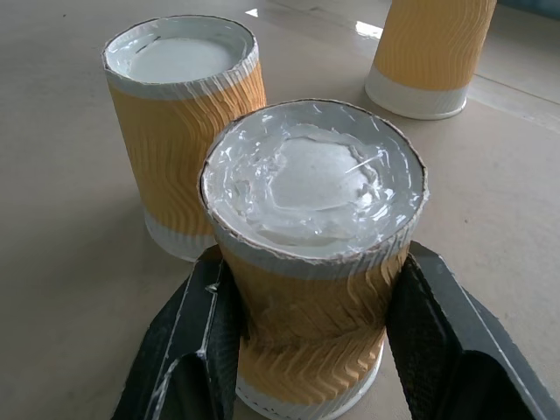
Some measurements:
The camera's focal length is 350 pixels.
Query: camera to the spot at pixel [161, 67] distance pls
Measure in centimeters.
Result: 12.4 centimeters
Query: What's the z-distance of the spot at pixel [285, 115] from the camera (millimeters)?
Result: 91 millimeters
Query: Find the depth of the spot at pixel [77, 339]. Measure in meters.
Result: 0.138 meters
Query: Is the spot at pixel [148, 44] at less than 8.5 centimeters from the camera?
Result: No
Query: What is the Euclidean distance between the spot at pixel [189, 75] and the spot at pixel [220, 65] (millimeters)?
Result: 12 millimeters
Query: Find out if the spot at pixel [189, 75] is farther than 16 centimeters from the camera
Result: No
